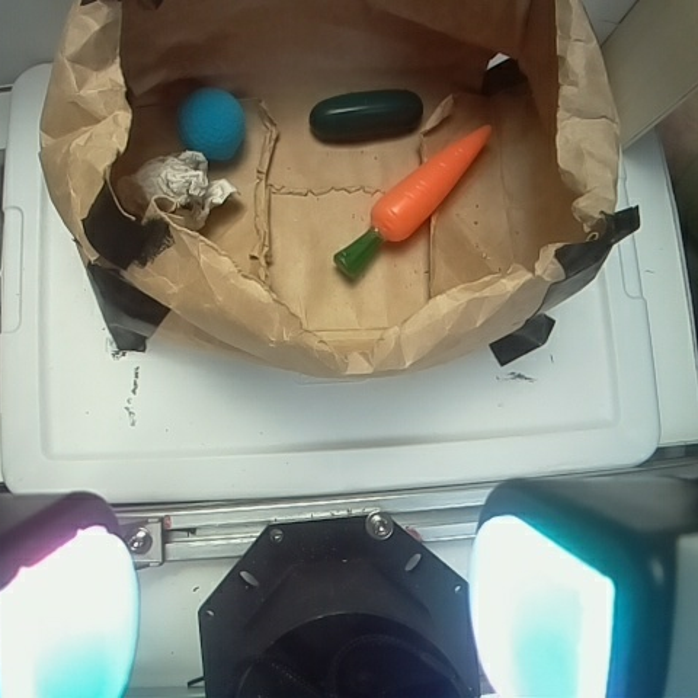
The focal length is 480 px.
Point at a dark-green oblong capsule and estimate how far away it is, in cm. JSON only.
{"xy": [365, 115], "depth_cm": 29.2}
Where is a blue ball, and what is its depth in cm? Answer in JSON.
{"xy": [213, 119], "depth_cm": 27.9}
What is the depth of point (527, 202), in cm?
28.9
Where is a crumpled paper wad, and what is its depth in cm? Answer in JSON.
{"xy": [175, 183], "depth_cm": 27.4}
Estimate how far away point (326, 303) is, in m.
0.291
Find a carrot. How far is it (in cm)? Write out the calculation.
Pixel: (419, 197)
Edge pixels: (336, 265), (486, 140)
Apparent span = sqrt((486 - 336)**2 + (265 - 140)**2) = 195 px
Physical span ~ 12.1 cm
Distance = focal length * physical span / apparent span = 480 * 12.1 / 195 = 29.8 cm
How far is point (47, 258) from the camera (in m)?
0.321
